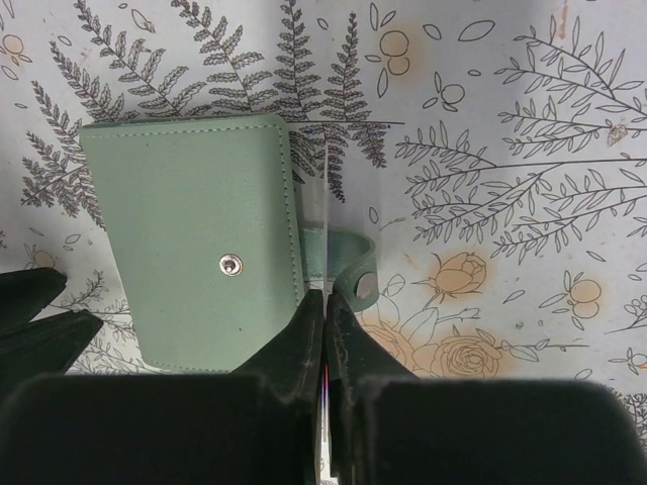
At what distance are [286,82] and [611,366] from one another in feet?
0.528

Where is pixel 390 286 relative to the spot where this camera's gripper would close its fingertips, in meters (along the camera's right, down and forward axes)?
(0.025, -0.003, 0.022)

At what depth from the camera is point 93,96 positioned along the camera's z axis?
0.164 m

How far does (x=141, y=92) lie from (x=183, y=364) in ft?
0.361

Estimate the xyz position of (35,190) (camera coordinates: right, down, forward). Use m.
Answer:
(-0.123, -0.022, 0.187)

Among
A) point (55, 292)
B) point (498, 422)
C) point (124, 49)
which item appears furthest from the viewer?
point (55, 292)

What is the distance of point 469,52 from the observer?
134 mm

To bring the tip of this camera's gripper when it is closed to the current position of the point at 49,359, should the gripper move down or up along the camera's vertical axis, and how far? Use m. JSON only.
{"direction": "down", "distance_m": 0.025}

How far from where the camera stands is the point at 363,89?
144 millimetres

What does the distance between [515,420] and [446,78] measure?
0.128 m

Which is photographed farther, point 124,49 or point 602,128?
point 124,49

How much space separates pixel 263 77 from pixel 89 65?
6.6cm

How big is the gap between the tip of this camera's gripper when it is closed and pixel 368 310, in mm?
34

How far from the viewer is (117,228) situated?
16.6cm

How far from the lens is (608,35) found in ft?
0.410

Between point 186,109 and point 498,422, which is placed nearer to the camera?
point 498,422

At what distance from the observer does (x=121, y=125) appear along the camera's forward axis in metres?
0.150

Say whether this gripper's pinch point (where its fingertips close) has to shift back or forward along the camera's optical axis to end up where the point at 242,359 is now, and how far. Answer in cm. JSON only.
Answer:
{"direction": "forward", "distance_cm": 3.0}

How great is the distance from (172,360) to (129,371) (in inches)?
1.89

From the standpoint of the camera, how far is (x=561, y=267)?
0.506 feet

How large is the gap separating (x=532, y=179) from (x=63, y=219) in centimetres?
18.8

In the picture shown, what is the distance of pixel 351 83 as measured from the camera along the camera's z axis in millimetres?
144

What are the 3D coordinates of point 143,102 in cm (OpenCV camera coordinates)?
(-6.6, -5.1, 16.1)

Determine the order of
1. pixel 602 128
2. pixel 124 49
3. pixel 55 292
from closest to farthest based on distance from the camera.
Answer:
pixel 602 128 → pixel 124 49 → pixel 55 292

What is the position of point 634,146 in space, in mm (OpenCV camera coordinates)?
(97, -30, 135)

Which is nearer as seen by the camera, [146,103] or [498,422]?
[498,422]

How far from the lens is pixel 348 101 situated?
5.78 inches
